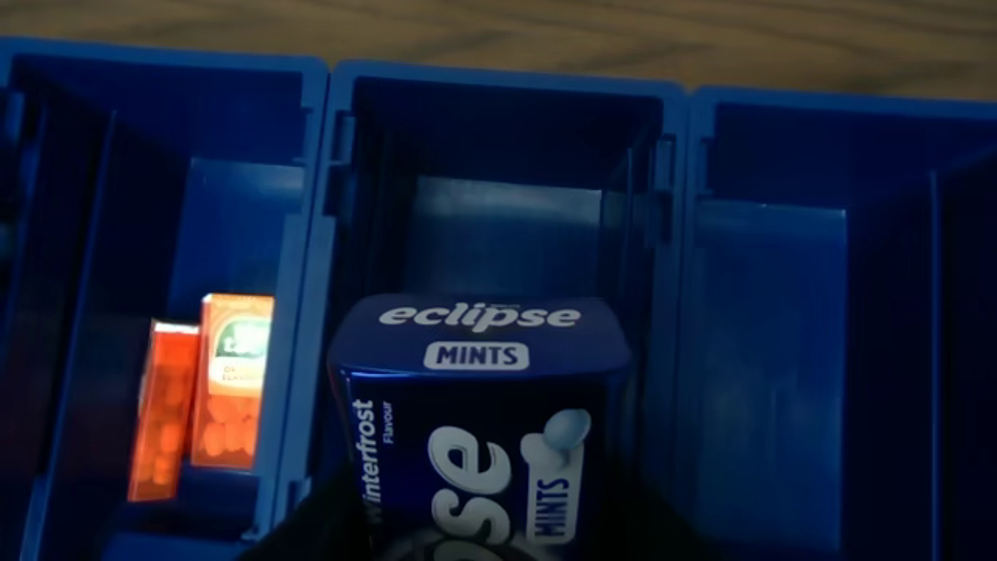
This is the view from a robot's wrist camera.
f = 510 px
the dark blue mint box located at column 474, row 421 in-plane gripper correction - left 0.2cm and up 3.1cm
